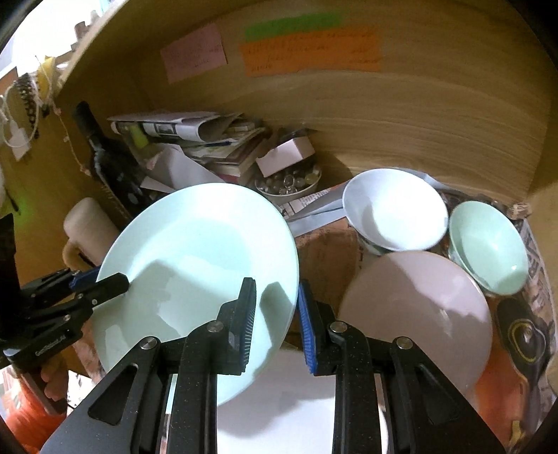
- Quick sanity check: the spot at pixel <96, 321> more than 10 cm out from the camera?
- Yes
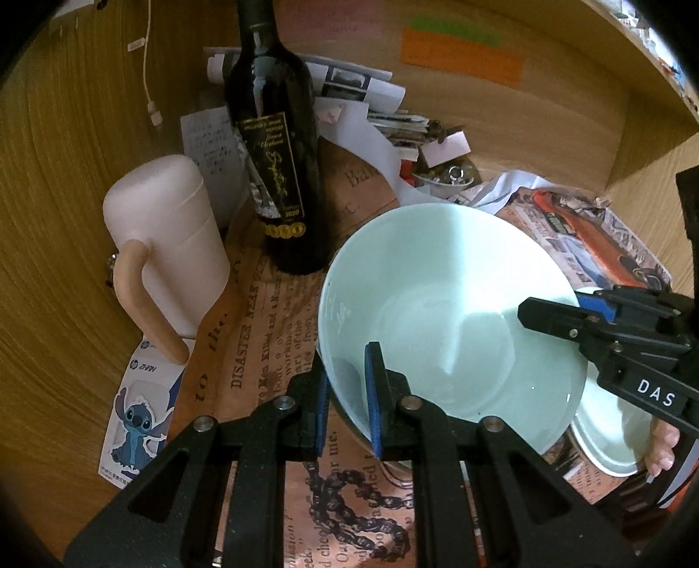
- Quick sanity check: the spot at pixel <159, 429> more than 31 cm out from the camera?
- No
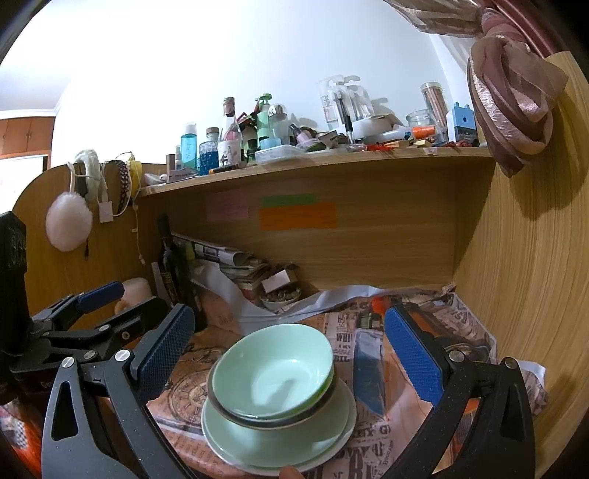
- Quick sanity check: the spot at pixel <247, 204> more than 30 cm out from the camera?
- Yes
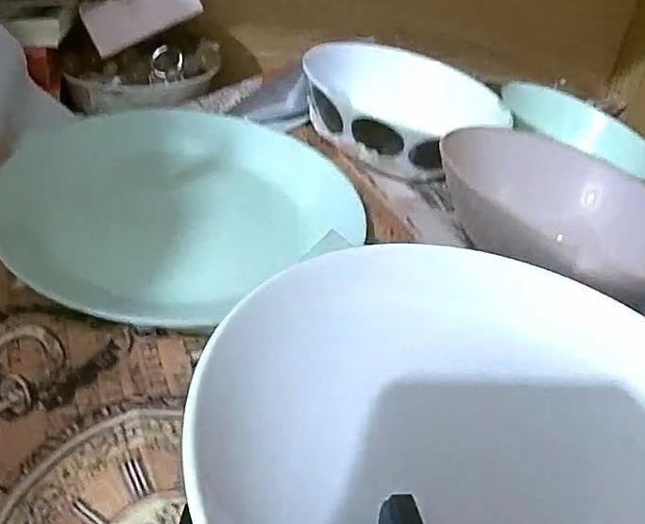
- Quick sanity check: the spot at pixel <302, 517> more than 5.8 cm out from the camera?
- Yes
